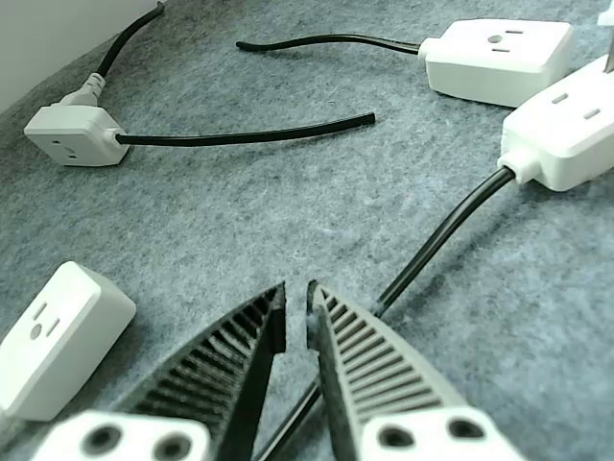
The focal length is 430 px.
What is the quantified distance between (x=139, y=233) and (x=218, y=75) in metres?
0.12

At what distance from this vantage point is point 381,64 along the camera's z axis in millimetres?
214

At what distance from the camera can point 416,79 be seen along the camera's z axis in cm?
19.9

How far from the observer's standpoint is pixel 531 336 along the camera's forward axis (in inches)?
4.69

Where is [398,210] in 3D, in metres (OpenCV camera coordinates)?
(0.033, -0.007, 0.157)

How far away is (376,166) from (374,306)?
2.51 inches

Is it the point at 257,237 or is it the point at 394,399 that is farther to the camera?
the point at 257,237

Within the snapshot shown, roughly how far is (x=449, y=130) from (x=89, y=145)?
0.17 m

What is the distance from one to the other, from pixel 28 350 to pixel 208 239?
0.07m

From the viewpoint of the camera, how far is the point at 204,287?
16.3 cm

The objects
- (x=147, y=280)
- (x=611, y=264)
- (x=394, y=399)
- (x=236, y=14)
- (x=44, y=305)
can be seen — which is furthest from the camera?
(x=236, y=14)

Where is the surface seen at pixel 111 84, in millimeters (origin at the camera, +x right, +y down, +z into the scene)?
(-130, -97, 290)

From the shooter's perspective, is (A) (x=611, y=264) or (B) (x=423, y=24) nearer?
(A) (x=611, y=264)

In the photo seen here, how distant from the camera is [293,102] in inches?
8.58

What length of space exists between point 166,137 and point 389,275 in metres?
0.13

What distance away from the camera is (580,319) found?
0.12 meters

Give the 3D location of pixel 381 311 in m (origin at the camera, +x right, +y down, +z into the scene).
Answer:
(0.023, 0.024, 0.131)

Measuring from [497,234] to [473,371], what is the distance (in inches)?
1.78

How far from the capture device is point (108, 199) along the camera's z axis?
8.50 inches

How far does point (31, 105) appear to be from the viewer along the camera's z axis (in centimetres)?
30.9

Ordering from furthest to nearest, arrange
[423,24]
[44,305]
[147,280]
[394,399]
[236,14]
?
[236,14]
[423,24]
[147,280]
[44,305]
[394,399]

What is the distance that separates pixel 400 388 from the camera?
0.274 feet

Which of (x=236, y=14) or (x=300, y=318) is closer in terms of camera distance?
(x=300, y=318)
